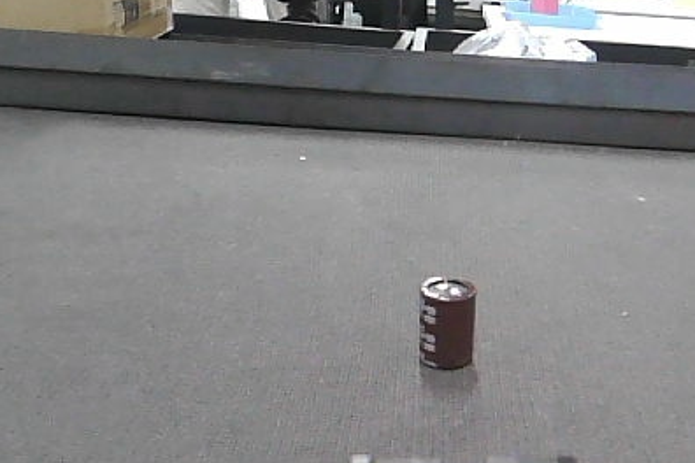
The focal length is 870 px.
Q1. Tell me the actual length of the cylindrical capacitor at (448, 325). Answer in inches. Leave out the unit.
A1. 2

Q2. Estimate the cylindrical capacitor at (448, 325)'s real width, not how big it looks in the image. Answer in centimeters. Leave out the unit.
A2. 3

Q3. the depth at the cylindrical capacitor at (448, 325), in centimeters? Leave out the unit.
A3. 45

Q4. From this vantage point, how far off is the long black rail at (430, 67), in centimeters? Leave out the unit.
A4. 89

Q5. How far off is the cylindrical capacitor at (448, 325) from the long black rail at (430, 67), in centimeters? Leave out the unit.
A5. 50

